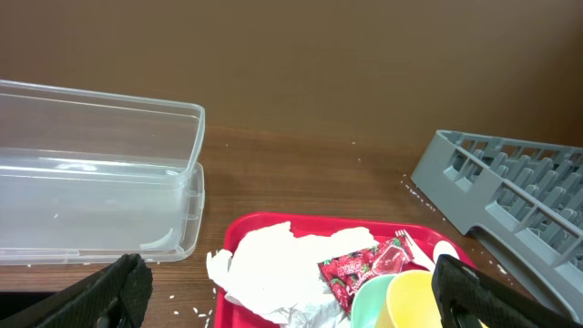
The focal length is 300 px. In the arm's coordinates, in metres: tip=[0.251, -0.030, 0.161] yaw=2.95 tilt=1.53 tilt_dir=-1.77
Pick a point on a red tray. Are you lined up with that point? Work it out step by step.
Red tray: at (231, 311)
Spot straight below the gripper: below the picture
Gap right in the picture ≈ -0.019 m
Gap up in the picture ≈ 0.100 m
Picture right, in the arm's axes = (cos(yaw), sin(yaw)) = (cos(2.95), sin(2.95)) = (-0.982, 0.190)
Picture up, in the arm's axes = (-sin(yaw), cos(yaw)) = (-0.190, -0.982)
Move = gap right · picture right + gap up · picture up = -0.019 · (-0.982, 0.190) + 0.100 · (-0.190, -0.982) = (0.000, -0.102) m
Goal = tip + move = (0.251, -0.030) + (0.000, -0.102) = (0.251, -0.132) m
Distance to move = √(0.000² + (-0.102)²) = 0.102 m
Lined up (within 0.02 m)? 0.102 ≥ 0.02, so no
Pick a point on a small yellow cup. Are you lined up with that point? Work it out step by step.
Small yellow cup: at (410, 311)
Spot straight below the gripper: below the picture
Gap right in the picture ≈ 0.106 m
Gap up in the picture ≈ 0.066 m
Picture right, in the arm's axes = (cos(yaw), sin(yaw)) = (cos(2.95), sin(2.95)) = (-0.982, 0.190)
Picture up, in the arm's axes = (-sin(yaw), cos(yaw)) = (-0.190, -0.982)
Move = gap right · picture right + gap up · picture up = 0.106 · (-0.982, 0.190) + 0.066 · (-0.190, -0.982) = (-0.117, -0.045) m
Goal = tip + move = (0.251, -0.030) + (-0.117, -0.045) = (0.134, -0.075) m
Distance to move = √((-0.117)² + (-0.045)²) = 0.125 m
Lined up (within 0.02 m)? 0.125 ≥ 0.02, so no
